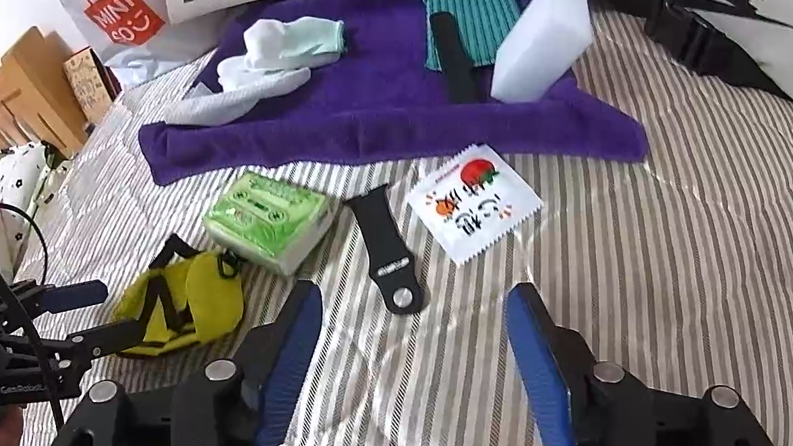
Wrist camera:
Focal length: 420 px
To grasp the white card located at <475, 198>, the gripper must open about 0.064 metres.
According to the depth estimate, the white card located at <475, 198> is 0.250 metres from the camera.
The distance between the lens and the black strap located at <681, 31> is 0.279 metres.
